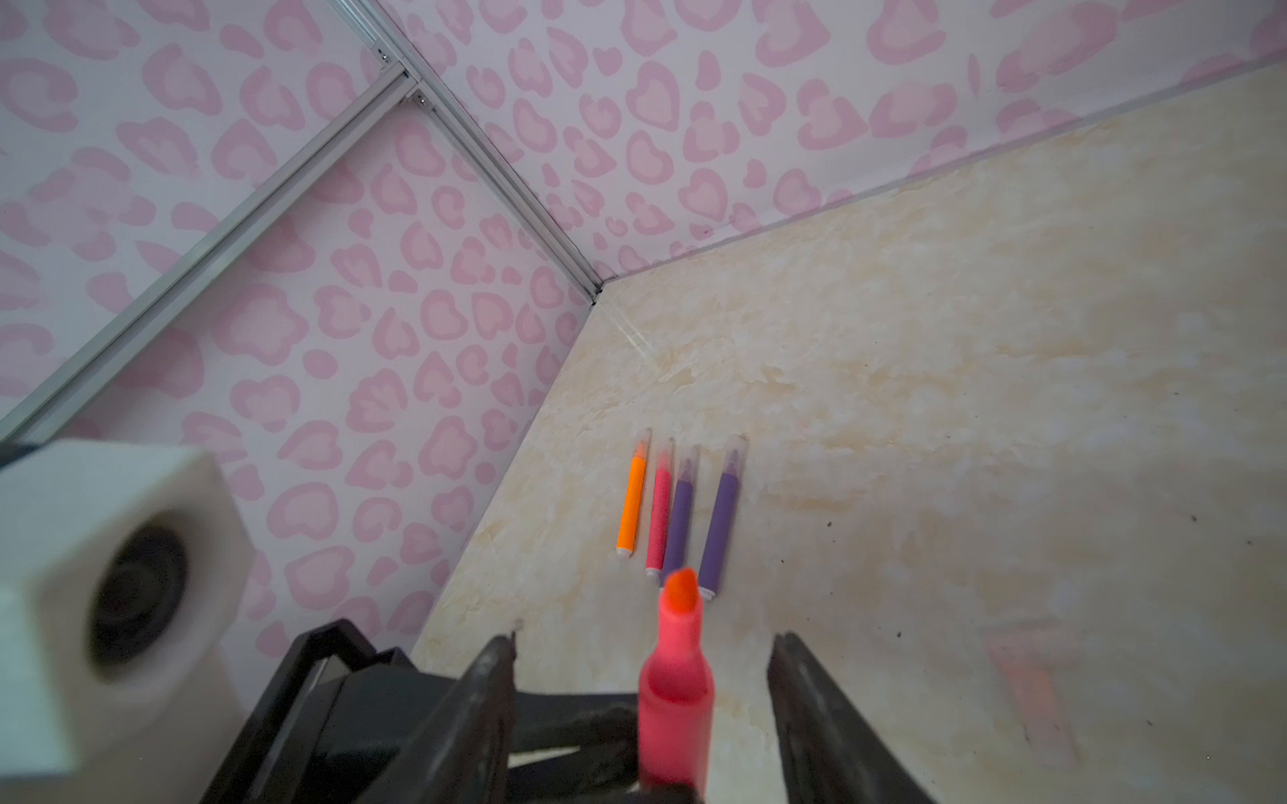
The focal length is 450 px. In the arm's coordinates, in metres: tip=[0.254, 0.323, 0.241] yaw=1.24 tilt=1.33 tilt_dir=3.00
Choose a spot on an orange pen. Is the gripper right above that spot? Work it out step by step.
Orange pen: pixel (645, 433)
Where the gripper would land: (913, 796)
Gap right in the picture ~ -0.153 m
Gap up in the picture ~ 0.306 m
Picture right, in the arm's axes = (cos(yaw), sin(yaw)) = (cos(1.24), sin(1.24)) = (0.325, 0.946)
Picture up, in the arm's axes = (-sin(yaw), cos(yaw)) = (-0.946, 0.325)
Move = gap right * picture right + gap up * picture up = -0.153 * (0.325, 0.946) + 0.306 * (-0.946, 0.325) = (-0.339, -0.045) m
New position = tip + move = (0.254, 0.323) + (-0.339, -0.045) = (-0.085, 0.278) m
Length of the move = sqrt((-0.339)**2 + (-0.045)**2) = 0.342 m
Lined up (within 0.02 m)? 0.342 >= 0.02, so no
